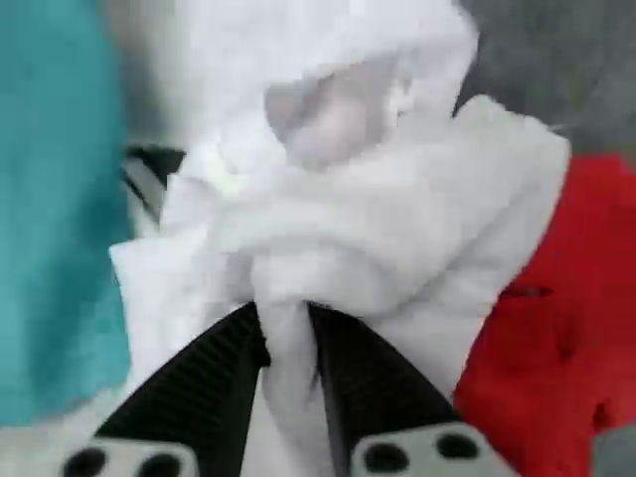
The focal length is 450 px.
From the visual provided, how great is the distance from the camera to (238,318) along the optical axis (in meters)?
0.119

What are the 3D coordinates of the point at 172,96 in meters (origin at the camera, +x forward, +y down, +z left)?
(0.180, -0.054, 0.053)

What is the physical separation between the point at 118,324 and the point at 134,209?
0.050 metres

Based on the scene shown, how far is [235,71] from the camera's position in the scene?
176 millimetres

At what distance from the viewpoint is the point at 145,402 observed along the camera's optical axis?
0.287 feet

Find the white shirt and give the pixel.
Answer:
(397,229)

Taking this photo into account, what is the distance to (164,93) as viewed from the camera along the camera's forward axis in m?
0.180

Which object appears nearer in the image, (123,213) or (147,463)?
(147,463)

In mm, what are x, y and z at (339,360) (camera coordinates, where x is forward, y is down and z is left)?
(101, 29, -7)

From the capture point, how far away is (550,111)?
167 millimetres

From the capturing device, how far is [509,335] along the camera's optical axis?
0.528ft

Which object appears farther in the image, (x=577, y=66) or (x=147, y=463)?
(x=577, y=66)

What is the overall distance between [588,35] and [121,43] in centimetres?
17.4

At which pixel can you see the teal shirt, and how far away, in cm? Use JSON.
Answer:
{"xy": [50, 220], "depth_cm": 17.0}

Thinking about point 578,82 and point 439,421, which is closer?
point 439,421

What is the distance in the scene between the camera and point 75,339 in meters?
0.190

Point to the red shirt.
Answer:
[566, 339]

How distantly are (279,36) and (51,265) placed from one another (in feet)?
0.405

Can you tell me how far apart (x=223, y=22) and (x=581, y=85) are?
0.444 ft

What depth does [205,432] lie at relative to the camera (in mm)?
82
